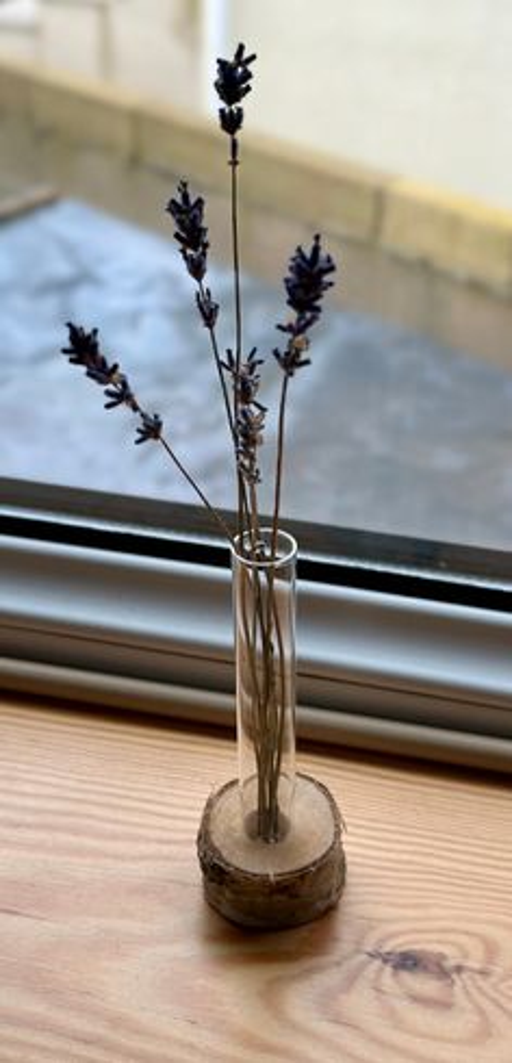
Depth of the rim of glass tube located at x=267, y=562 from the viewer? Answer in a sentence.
I'd say 66.5 centimeters.

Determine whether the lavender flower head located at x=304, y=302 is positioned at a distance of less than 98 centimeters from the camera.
yes

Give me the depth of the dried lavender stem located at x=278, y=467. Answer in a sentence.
It's 66.1 centimeters away.

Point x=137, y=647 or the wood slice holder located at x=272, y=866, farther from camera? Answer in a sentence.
Point x=137, y=647 sits farther back.

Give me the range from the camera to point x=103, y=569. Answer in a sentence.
I'd say 84.0 centimeters.

